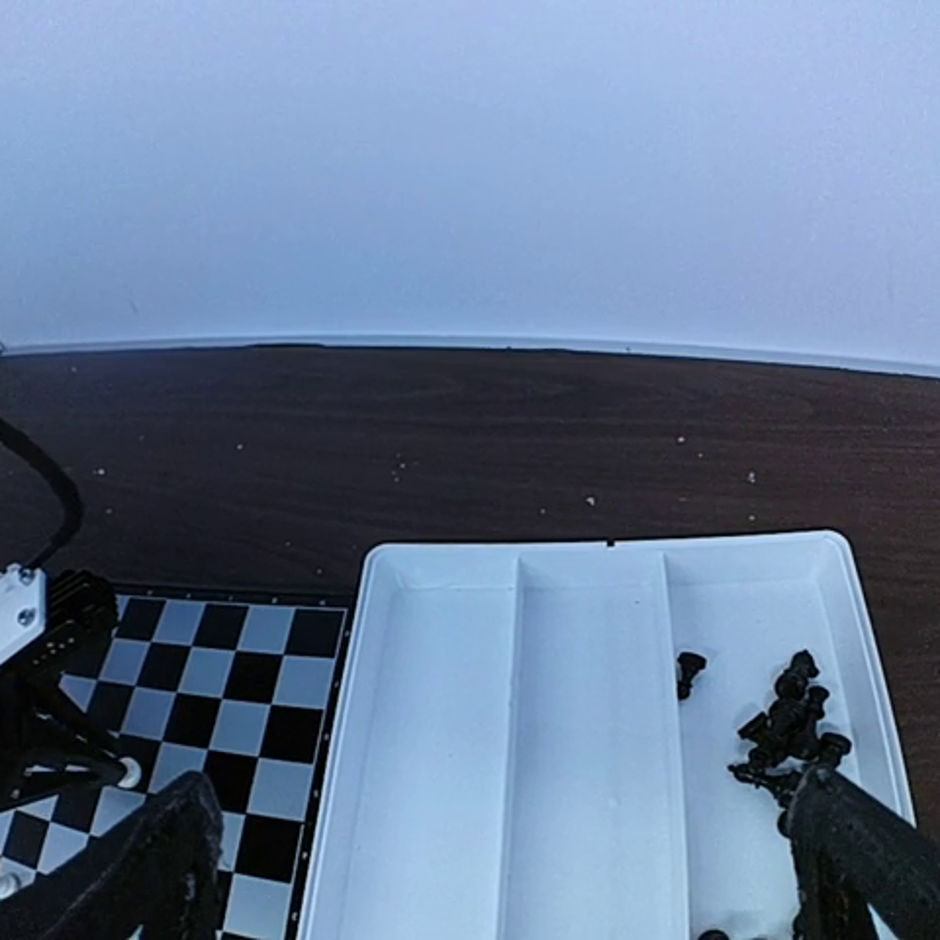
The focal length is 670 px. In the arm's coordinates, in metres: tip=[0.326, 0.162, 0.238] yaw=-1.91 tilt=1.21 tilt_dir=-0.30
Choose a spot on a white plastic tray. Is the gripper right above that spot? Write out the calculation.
White plastic tray: pixel (523, 788)
Spot straight below the gripper: (565, 937)
Gap right in the image ≈ -0.017 m
Gap up in the image ≈ 0.078 m
Image right, in the arm's axes = (cos(yaw), sin(yaw)) = (cos(-1.91), sin(-1.91)) = (-0.333, -0.943)
Image up, in the arm's axes = (-sin(yaw), cos(yaw)) = (0.943, -0.333)
Move = gap right × image right + gap up × image up = -0.017 × (-0.333, -0.943) + 0.078 × (0.943, -0.333) = (0.079, -0.010) m
Goal = tip + move = (0.326, 0.162) + (0.079, -0.010) = (0.405, 0.152) m
Distance to move = √(0.079² + (-0.010)²) = 0.080 m
Lined up (within 0.02 m)? 0.080 ≥ 0.02, so no
